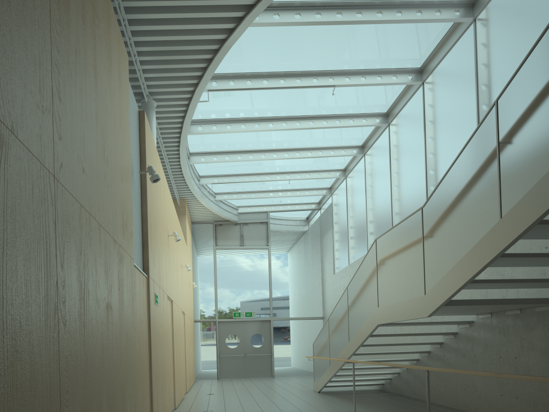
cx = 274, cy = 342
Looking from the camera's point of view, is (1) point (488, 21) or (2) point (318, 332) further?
(2) point (318, 332)

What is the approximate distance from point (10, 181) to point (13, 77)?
46 centimetres

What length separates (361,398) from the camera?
9.34m

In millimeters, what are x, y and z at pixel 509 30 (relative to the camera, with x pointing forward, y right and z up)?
(5978, 3085, 4094)

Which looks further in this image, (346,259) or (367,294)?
(346,259)

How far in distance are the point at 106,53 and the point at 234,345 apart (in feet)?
42.9

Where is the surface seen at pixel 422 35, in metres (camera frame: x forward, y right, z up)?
(7.36, 2.39, 4.96)

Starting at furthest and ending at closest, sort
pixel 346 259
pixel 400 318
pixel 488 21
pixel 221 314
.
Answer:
pixel 221 314 → pixel 346 259 → pixel 488 21 → pixel 400 318

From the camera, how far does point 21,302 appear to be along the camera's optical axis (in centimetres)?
193

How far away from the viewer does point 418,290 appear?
529 centimetres

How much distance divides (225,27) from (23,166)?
5.21 m

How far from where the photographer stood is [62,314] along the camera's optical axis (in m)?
2.44

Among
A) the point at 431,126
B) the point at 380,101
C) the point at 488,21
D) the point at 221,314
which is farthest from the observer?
the point at 221,314

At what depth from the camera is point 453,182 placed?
447cm

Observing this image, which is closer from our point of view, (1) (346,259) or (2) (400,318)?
(2) (400,318)

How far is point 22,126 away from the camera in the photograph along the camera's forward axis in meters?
1.99

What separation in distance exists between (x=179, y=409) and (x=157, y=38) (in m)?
5.88

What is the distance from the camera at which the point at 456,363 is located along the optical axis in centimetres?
749

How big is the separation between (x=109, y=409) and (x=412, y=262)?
3.83 meters

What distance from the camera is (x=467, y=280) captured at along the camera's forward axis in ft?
13.9

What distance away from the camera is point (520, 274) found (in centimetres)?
584

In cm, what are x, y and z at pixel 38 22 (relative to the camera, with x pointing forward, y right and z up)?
(221, -114, 155)

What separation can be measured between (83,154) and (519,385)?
18.5ft
